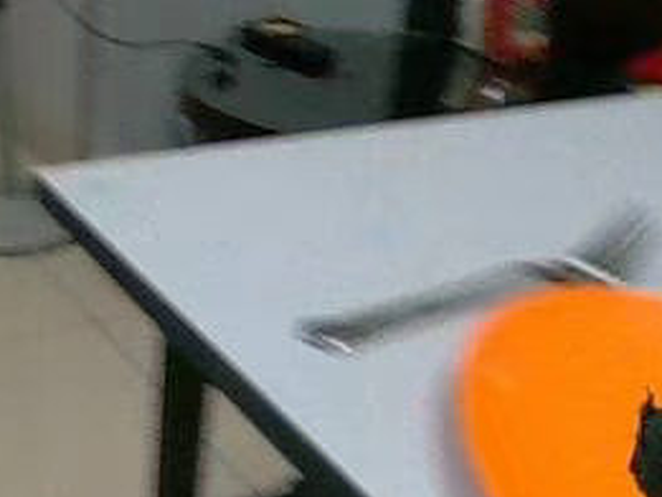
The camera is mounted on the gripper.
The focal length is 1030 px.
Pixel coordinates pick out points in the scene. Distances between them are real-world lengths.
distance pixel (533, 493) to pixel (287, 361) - 11.0 centimeters.
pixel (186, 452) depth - 57.8 centimeters.
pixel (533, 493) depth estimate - 31.1 centimeters.
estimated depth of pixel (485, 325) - 38.7 centimeters.
